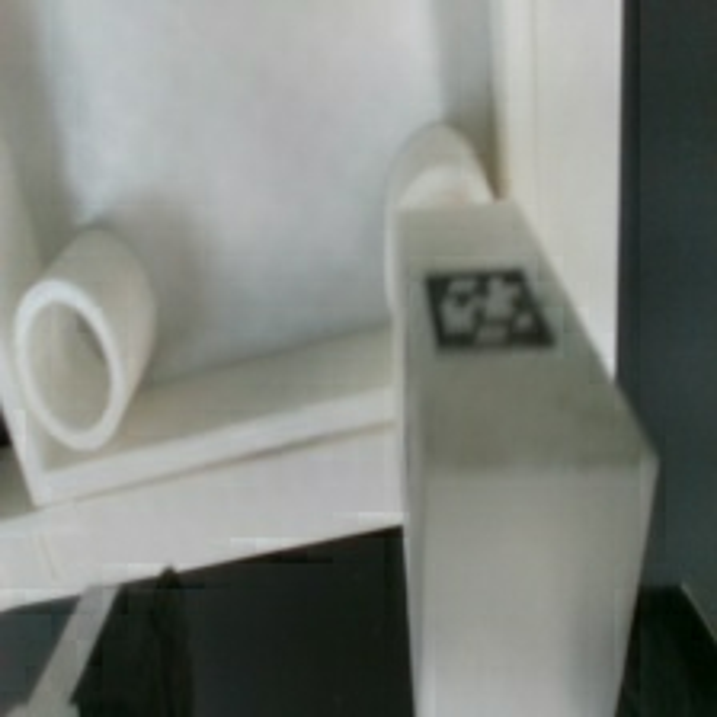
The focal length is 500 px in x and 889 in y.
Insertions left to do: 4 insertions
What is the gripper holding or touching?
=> a long white rectangular block
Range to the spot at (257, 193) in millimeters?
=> 171
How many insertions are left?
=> 4 insertions
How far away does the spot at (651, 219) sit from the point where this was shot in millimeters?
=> 169
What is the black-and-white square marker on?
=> the white rectangular block
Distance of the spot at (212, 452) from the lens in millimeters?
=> 167
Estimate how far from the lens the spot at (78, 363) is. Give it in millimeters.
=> 179
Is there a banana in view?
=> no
